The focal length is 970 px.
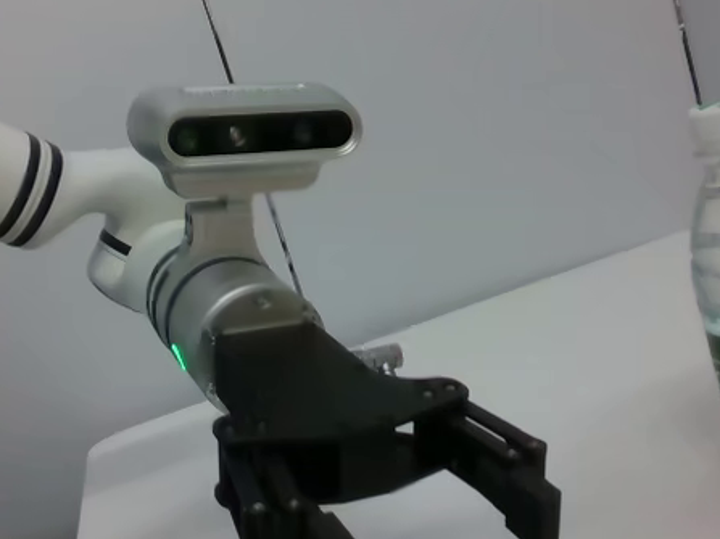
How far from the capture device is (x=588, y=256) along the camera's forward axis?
929 millimetres

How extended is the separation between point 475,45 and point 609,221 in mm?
209

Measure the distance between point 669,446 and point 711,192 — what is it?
0.167 m

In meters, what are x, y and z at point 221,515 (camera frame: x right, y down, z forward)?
(-0.086, 0.153, 0.608)

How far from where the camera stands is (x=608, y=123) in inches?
35.68

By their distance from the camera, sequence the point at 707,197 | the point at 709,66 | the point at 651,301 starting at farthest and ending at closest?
the point at 709,66
the point at 651,301
the point at 707,197

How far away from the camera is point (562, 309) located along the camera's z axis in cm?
81.0

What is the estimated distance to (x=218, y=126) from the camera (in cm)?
36.8

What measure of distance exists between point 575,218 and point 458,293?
0.428ft

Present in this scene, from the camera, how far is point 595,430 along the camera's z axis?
575 mm

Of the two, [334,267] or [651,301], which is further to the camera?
[334,267]

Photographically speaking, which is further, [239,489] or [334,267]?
[334,267]

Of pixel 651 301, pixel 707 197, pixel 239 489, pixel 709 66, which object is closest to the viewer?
pixel 239 489

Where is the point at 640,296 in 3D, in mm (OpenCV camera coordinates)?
(222, 22, 786)

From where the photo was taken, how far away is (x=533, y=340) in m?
0.758

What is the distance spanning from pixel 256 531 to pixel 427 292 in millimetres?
627

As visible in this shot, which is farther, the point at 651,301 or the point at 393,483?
the point at 651,301

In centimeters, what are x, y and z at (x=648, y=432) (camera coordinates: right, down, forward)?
(16.0, 9.0, 55.4)

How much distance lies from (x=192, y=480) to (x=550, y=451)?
255 mm

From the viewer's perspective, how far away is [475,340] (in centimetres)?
79.9

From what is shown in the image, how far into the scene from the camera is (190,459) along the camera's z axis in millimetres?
721

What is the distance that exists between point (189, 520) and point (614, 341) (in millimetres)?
320

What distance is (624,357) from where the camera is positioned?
0.668m
